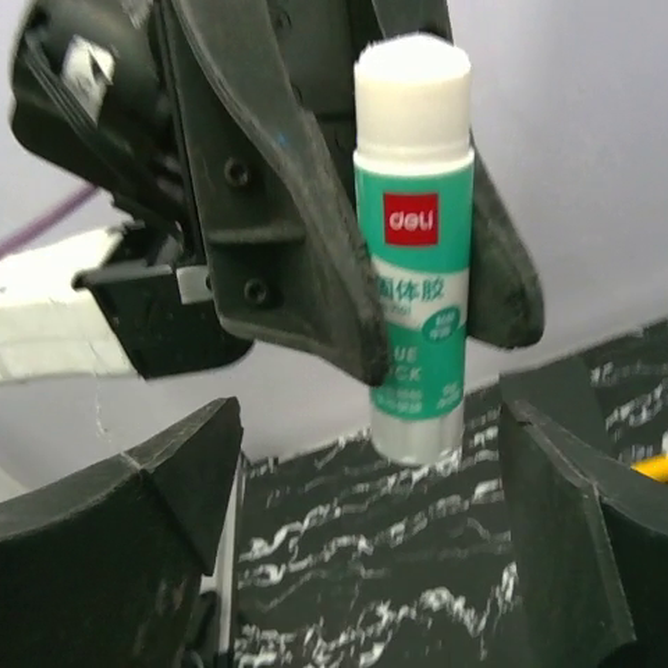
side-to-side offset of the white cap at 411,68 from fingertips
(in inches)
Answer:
right 0.4 in
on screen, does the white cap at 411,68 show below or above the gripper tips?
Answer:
above
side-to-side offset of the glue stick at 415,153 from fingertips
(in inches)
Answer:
right 0.4 in
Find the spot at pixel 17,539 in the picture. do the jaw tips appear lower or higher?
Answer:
higher
